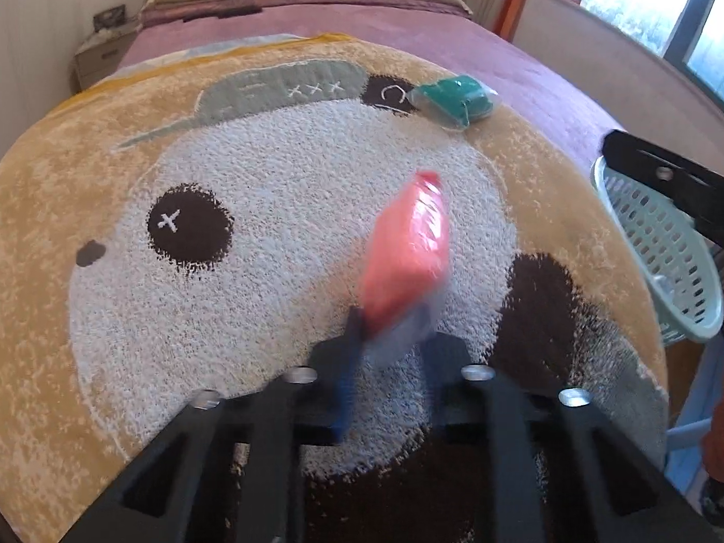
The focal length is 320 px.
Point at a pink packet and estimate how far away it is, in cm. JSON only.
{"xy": [403, 283], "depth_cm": 10.4}
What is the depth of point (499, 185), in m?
0.200
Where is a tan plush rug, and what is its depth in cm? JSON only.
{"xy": [173, 234], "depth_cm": 13.2}
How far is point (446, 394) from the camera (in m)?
0.076
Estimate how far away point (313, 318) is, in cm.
12.7
